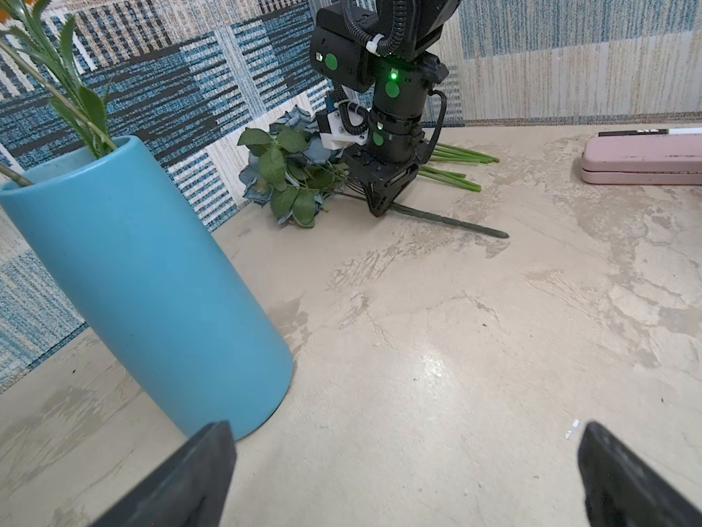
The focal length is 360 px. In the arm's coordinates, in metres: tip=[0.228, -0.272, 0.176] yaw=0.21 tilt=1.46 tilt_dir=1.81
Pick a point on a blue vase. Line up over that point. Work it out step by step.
Blue vase: at (104, 218)
Spot straight below the gripper: below the picture
Error right in the picture ≈ -0.157 m
Error up in the picture ≈ 0.119 m
Picture right, in the arm's axes = (cos(yaw), sin(yaw)) = (cos(0.21), sin(0.21)) = (0.978, 0.208)
Picture up, in the arm's axes = (-sin(yaw), cos(yaw)) = (-0.208, 0.978)
Move = error right * picture right + error up * picture up = -0.157 * (0.978, 0.208) + 0.119 * (-0.208, 0.978) = (-0.178, 0.084) m
Goal = tip + move = (0.228, -0.272) + (-0.178, 0.084) = (0.050, -0.188) m
Length of the move = sqrt((-0.178)^2 + 0.084^2) = 0.197 m
Lined up to begin with (within 0.02 m)? 0.197 >= 0.02, so no
